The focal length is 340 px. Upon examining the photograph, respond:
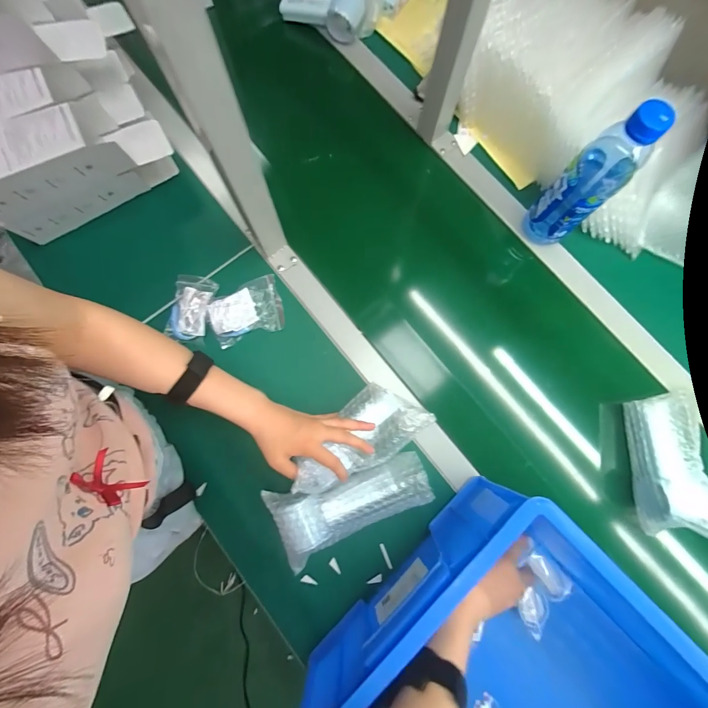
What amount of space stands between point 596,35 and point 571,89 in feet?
0.307

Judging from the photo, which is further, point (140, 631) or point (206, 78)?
point (140, 631)

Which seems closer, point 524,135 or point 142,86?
point 524,135

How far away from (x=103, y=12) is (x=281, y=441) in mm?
728

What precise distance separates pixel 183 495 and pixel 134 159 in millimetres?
467

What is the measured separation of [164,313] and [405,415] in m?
0.399

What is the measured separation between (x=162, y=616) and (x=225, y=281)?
1.132 m

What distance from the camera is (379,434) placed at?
0.450 metres

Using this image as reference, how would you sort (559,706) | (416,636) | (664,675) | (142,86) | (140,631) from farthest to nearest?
(140,631), (142,86), (559,706), (664,675), (416,636)

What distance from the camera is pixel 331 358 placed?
51.6 centimetres

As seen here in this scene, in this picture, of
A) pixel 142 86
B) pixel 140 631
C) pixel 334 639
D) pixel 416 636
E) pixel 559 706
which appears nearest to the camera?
pixel 416 636

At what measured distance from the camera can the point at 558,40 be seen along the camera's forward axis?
0.482 meters

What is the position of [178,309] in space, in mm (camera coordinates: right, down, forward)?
(-262, -67, 500)

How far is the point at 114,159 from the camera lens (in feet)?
1.473

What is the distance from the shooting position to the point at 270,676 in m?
1.047

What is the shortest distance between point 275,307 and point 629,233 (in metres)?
0.556

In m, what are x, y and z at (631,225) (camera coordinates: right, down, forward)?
(0.420, -0.196, 0.509)

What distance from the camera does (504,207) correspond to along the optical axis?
0.573 m

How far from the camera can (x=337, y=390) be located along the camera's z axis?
51.2 centimetres

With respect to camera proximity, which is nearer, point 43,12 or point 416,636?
point 416,636

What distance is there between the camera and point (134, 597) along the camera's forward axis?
104.6 centimetres

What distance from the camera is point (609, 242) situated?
0.538m

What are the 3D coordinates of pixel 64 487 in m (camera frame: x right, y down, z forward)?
(-0.172, 0.079, 0.199)
